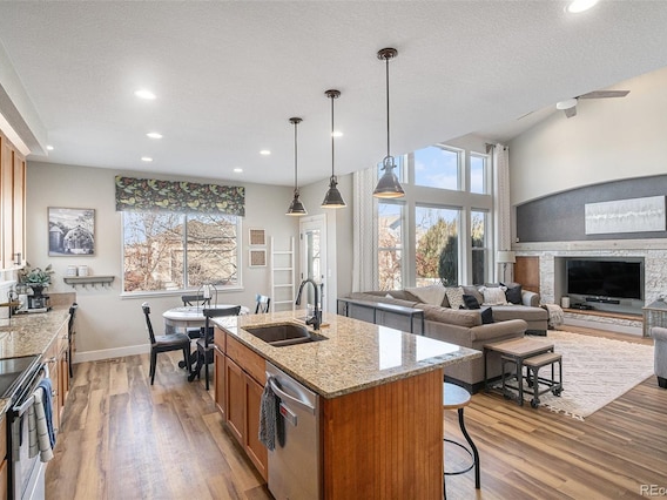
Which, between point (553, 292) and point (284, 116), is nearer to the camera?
point (284, 116)

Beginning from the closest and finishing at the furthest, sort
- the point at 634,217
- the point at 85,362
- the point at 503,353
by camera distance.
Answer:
the point at 503,353 < the point at 85,362 < the point at 634,217

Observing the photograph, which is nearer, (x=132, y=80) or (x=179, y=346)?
(x=132, y=80)

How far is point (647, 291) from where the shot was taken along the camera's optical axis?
6.47 metres

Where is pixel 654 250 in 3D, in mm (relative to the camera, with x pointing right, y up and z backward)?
(5841, -11, -6353)

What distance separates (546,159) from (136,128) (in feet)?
26.4

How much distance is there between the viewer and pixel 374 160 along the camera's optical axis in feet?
15.9

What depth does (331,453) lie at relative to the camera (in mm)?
1591

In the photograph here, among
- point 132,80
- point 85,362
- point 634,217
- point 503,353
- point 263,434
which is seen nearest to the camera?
point 263,434

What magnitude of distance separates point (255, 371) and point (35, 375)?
1192mm

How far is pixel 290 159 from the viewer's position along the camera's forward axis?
15.8ft

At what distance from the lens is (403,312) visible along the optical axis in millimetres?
4428

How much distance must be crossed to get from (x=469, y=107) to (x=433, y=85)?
0.59 meters

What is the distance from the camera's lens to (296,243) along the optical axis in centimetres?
688

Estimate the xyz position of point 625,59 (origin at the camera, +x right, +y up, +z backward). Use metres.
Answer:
(1.89, 1.24, -2.27)

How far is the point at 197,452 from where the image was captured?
9.17 feet

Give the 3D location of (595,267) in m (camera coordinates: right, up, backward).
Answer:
(5.53, -0.36, -7.38)

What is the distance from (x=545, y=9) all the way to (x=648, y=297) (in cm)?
694

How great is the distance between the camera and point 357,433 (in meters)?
1.66

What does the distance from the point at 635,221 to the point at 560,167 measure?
1.81 meters

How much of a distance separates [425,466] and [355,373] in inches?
26.2

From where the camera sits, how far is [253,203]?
6453 mm

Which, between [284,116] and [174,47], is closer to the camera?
[174,47]
